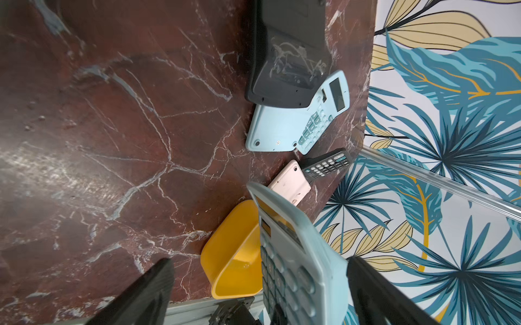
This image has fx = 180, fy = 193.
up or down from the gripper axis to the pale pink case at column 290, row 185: down
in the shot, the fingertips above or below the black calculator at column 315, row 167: below
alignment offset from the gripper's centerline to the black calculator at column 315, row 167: right: 134 millimetres, down: 121 millimetres
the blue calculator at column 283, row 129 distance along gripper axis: 230 millimetres
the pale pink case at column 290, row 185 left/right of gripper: right
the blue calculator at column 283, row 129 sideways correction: right: 38 millimetres
